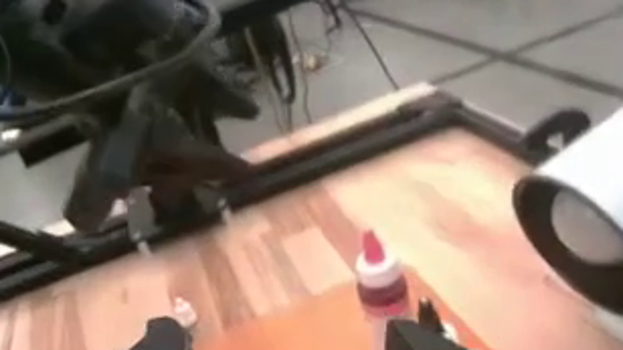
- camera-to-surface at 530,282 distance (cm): 55.4
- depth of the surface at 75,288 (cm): 73.3
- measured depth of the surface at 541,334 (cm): 49.6
